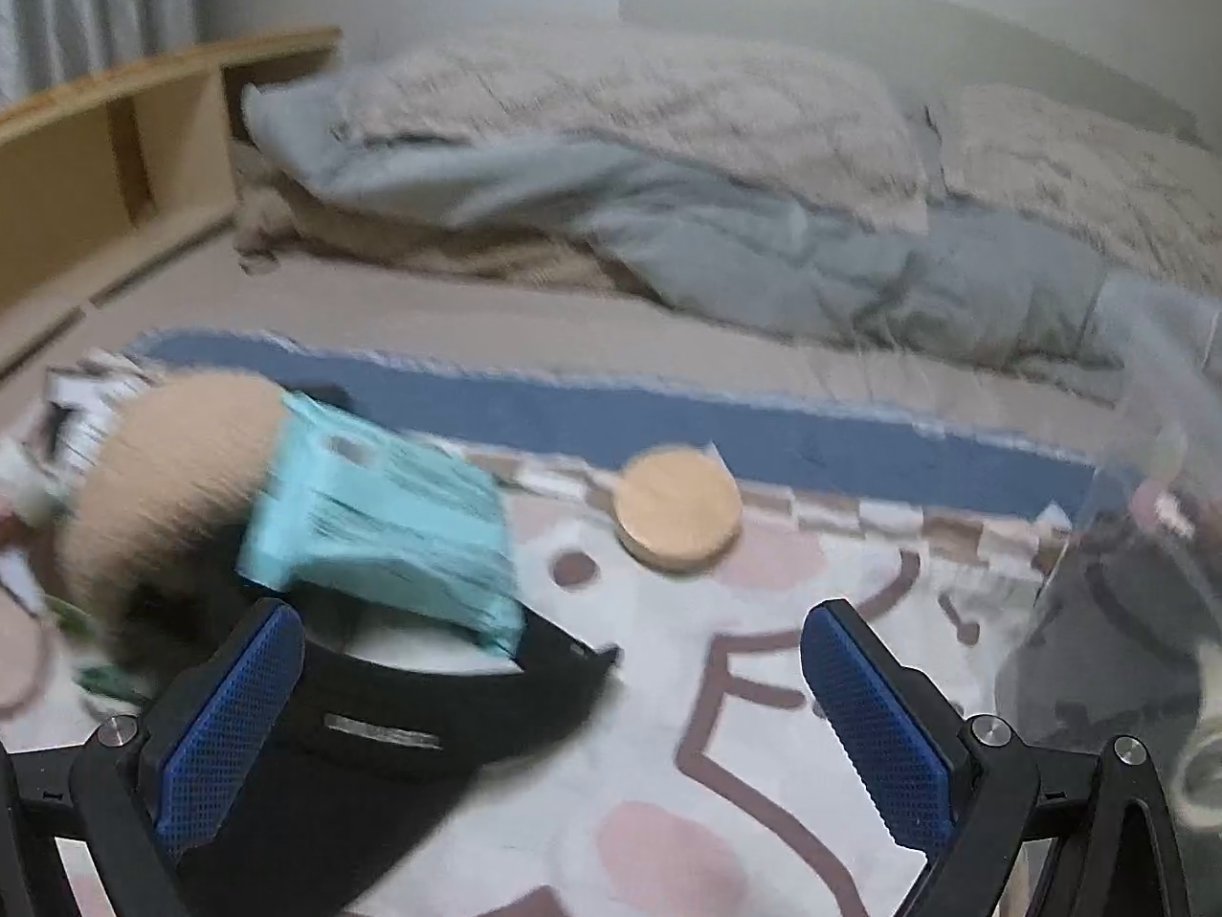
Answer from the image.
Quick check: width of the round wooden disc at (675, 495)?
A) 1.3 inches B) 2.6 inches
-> B)
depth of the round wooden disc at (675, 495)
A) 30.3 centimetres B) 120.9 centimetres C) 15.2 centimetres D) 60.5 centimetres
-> A)
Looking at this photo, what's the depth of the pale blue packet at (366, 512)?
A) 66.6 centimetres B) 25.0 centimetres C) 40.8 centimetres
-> B)
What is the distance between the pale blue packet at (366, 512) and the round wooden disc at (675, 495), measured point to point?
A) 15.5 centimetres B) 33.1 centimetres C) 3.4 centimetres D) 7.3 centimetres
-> A)
